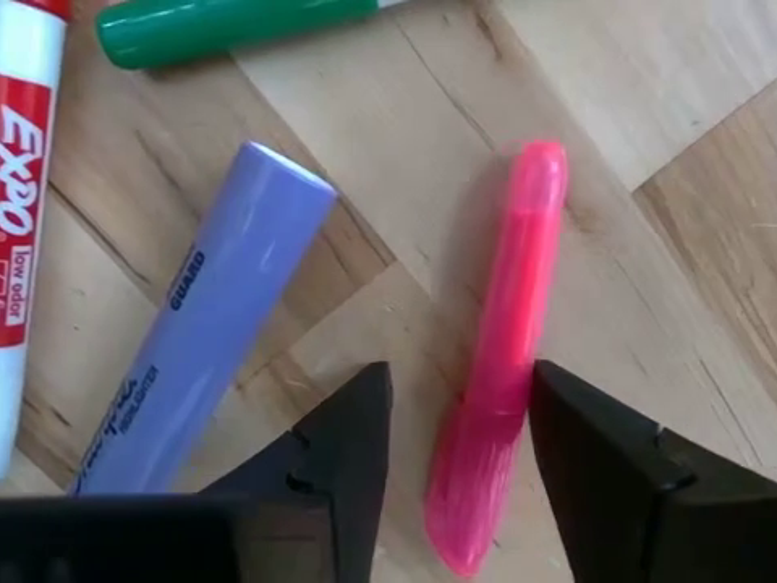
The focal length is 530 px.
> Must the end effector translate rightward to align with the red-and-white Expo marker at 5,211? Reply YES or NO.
NO
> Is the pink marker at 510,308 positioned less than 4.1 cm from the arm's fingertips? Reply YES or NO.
YES
